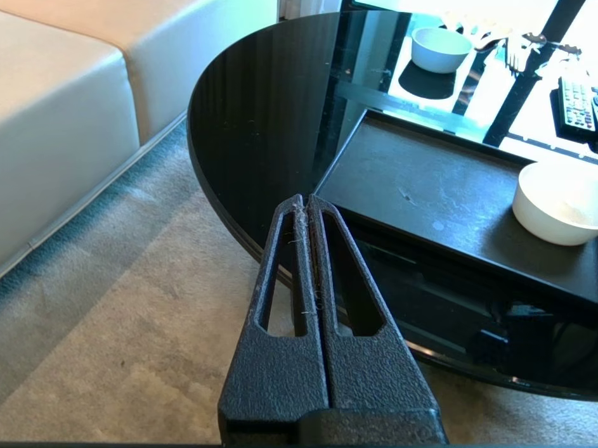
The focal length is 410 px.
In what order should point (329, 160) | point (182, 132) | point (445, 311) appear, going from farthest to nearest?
point (182, 132) → point (329, 160) → point (445, 311)

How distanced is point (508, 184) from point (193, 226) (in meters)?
0.755

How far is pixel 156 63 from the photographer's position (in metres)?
0.989

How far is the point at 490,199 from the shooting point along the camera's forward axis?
1.900 ft

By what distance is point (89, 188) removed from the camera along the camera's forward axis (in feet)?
3.020

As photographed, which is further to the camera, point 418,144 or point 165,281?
point 165,281

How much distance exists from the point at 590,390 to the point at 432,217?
0.786 feet

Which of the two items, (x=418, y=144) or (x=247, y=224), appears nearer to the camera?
(x=247, y=224)

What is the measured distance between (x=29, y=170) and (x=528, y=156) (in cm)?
86.3

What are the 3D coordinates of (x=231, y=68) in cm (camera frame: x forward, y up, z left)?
(75.9, 28.5, 12.5)

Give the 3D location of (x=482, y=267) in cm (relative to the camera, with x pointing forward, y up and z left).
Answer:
(48.7, -5.0, -20.8)

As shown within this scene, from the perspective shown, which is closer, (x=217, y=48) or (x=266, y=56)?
(x=266, y=56)

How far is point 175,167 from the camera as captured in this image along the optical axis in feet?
4.069

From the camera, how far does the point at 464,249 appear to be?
510 millimetres

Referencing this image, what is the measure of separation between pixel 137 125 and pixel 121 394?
0.642 meters

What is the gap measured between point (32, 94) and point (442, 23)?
36.63 inches

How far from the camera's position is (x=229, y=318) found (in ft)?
2.978

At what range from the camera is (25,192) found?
2.431ft

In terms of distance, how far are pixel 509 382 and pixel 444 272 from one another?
131 millimetres

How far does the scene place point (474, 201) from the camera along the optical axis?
1.883ft

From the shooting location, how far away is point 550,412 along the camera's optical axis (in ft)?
2.835

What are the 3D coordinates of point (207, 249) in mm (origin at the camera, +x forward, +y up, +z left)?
(1037, -66, 233)

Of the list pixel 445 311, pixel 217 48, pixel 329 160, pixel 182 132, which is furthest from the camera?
pixel 182 132
